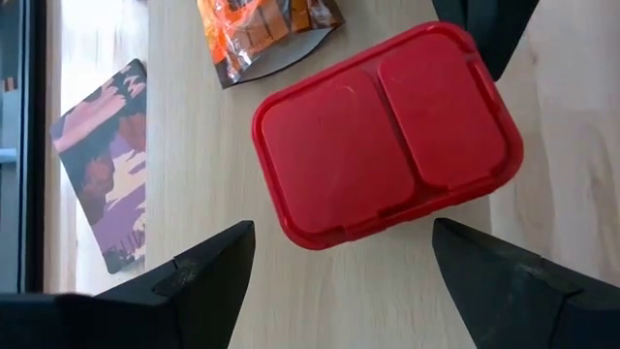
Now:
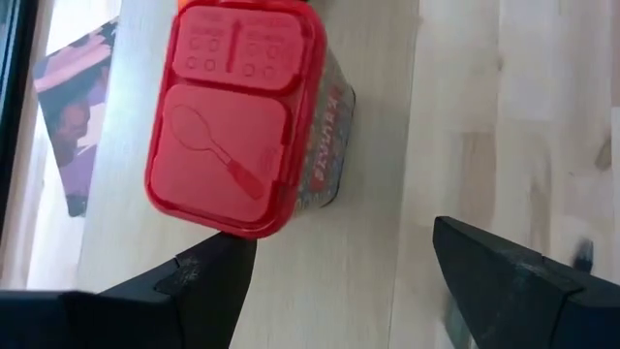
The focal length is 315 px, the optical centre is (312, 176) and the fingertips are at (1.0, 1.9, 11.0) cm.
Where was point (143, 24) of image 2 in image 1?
[175, 83]
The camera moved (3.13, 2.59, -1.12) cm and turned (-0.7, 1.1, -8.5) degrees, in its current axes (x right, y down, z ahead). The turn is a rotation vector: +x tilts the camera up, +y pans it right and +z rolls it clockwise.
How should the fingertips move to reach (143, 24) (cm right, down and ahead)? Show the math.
Match in image 1: (175, 83)
Lens distortion: small
Corrected for the turn = (175, 83) rotated by (0.7, -1.1, 8.5) degrees = (183, 58)
Shift in x = 183 - 143 = 40 px
Pixels from centre = 183 - 312 = -129 px
Depth = (focal length · move right - pixels from centre · move ahead) / shift = (315 · 3.13 - (-129) · (-1.12)) / 40 = (985.95 - 144.48) / 40 = 841.47 / 40 = 21.0 cm
Right of the camera = (x - centre x) · depth / focal length = (143 - 312) · 21.0 / 315 = -11.3 cm
Down from the camera = (y - centre y) · depth / focal length = (24 - 176) · 21.0 / 315 = -10.1 cm
From the fingertips = (right, down, depth) - fingertips = (-11.3, -10.1, 21.0) - (1.0, 1.9, 11.0) = (-12.3, -12.0, 10.0) cm
Between the fingers? no
